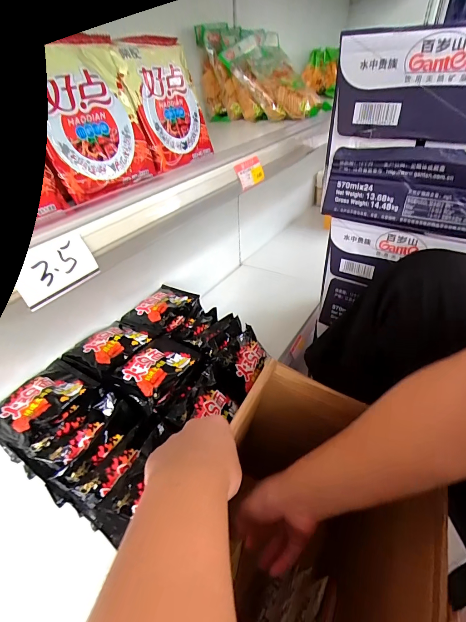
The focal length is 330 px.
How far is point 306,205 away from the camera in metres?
1.46

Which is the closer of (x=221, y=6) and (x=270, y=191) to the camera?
(x=221, y=6)

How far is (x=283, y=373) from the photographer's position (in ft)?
1.53

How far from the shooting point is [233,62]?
68.1cm

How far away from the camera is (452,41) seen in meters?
0.36

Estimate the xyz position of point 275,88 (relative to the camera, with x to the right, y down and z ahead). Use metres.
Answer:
(0.087, -0.458, 0.681)

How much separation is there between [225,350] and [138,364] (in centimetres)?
18.9

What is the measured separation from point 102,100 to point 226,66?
48.8cm

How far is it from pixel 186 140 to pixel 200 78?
0.43 m

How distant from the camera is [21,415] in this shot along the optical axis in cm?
54.2

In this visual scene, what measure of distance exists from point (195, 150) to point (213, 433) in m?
0.36

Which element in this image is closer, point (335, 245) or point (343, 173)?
point (343, 173)

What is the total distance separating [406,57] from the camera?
1.257 feet

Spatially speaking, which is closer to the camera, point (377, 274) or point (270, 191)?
point (377, 274)

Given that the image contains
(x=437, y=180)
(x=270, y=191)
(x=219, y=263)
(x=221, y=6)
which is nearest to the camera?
(x=437, y=180)

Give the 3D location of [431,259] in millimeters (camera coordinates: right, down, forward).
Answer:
(270, -70, 449)

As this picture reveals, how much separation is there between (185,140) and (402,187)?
30.6 centimetres

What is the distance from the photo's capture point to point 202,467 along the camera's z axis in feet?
0.82

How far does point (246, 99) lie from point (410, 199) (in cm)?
46.0

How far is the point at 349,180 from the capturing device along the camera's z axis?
0.50 metres

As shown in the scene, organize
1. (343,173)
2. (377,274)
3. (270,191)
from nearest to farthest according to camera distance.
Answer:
(343,173) < (377,274) < (270,191)

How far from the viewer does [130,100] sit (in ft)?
1.17

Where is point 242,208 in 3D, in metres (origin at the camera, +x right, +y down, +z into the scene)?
(0.040, -0.436, 1.411)
